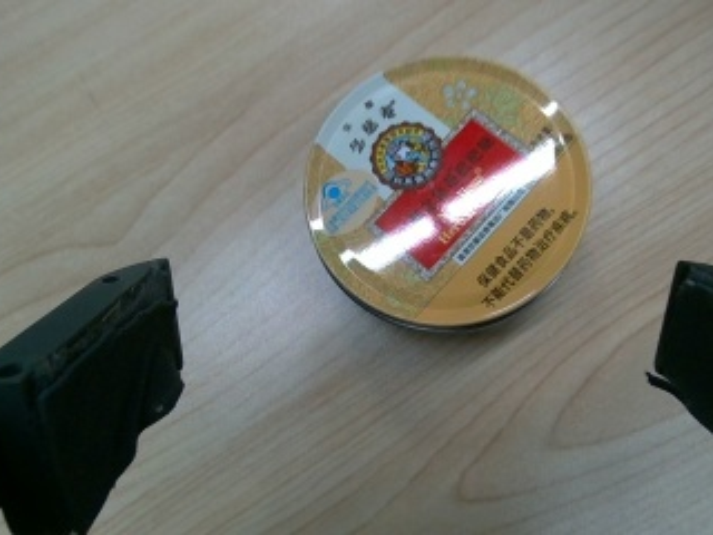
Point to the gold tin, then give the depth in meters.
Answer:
(451, 188), 0.117 meters

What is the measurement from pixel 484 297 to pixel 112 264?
11.5 cm

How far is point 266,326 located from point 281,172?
48mm

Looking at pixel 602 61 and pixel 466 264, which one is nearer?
pixel 466 264

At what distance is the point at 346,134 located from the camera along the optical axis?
125 millimetres

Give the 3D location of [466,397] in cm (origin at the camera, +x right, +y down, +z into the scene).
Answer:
(2.9, 3.5, 12.8)

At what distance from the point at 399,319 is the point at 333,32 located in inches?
4.03

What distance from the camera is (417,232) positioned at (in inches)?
4.57

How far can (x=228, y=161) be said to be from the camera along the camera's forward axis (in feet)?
0.507

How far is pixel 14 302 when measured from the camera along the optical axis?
0.156m

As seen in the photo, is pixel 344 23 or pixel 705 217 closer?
pixel 705 217

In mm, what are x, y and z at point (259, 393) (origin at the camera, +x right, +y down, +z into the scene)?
(-27, 36, 137)

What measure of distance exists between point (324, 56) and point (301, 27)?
0.047 feet

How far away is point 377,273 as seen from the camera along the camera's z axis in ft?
0.378

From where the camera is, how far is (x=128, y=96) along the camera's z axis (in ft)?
0.544

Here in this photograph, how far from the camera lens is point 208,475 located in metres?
0.135

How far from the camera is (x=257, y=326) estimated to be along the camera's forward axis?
142 mm

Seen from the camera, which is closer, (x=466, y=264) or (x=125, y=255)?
(x=466, y=264)
